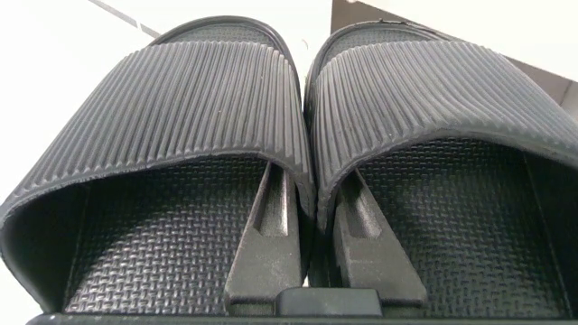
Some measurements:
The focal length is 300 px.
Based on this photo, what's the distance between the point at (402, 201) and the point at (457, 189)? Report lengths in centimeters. 2.6 centimeters
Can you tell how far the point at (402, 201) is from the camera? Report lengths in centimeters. 12.3 centimeters
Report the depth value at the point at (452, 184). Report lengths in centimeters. 12.8 centimeters
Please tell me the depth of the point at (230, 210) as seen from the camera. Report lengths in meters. 0.115 meters
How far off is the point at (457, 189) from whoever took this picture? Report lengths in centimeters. 12.6 centimeters
